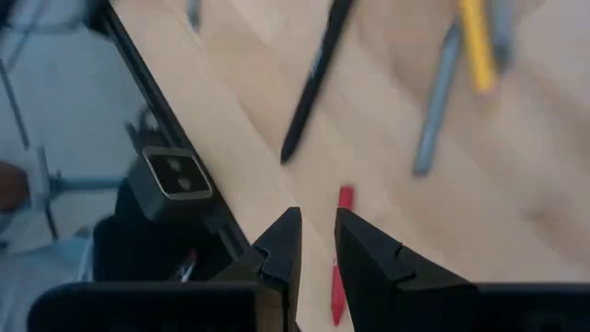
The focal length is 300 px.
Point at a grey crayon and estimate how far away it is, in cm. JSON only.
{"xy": [454, 38], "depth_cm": 16.2}
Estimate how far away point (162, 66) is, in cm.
27.9
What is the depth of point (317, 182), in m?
0.20
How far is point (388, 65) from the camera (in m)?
0.18
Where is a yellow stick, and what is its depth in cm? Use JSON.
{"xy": [480, 64], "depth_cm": 15.6}
